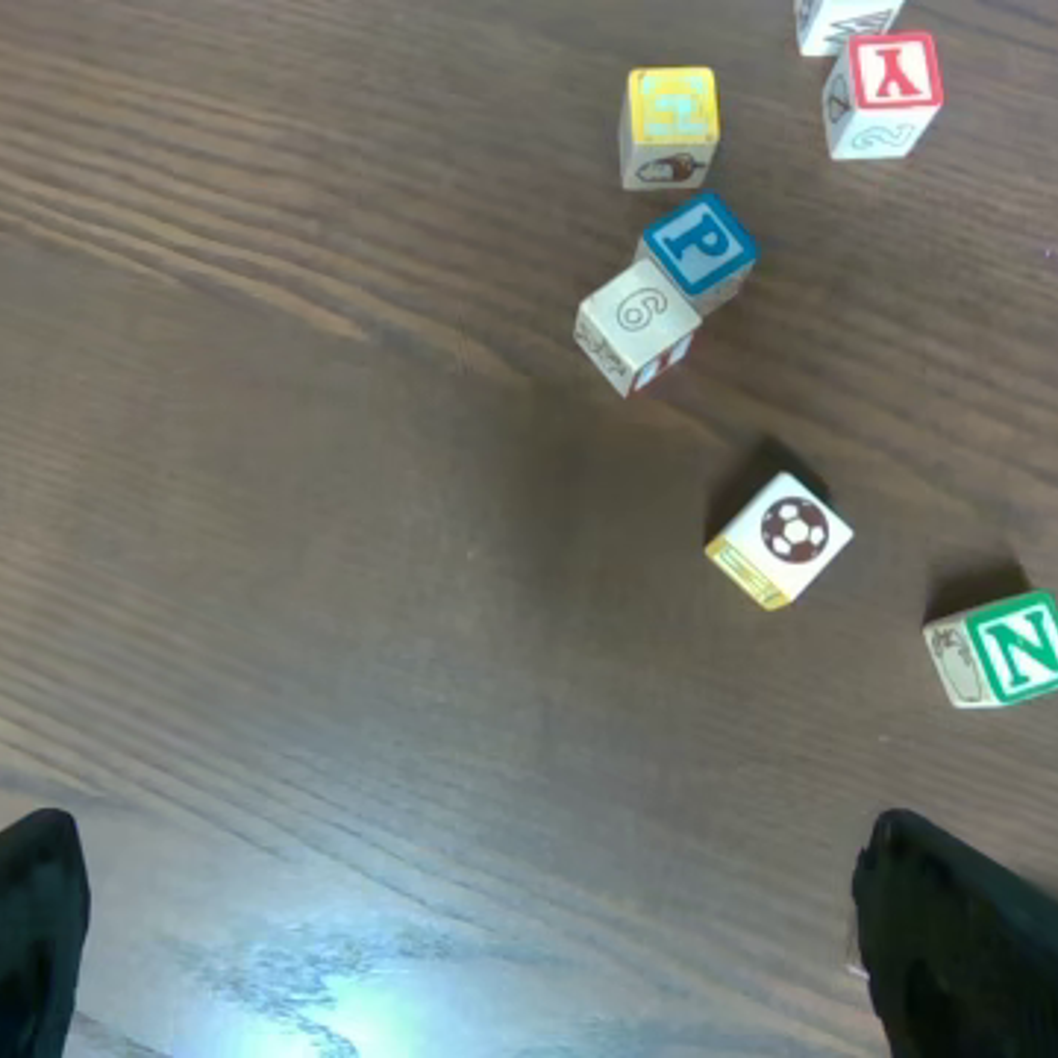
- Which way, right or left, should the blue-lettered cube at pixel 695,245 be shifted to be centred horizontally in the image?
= left
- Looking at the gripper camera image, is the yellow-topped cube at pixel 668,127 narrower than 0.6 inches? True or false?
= false
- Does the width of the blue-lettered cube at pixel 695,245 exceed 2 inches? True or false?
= false
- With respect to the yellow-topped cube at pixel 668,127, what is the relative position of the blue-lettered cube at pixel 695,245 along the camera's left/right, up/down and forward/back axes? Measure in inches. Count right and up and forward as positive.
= (+0.3, -1.7, -0.4)
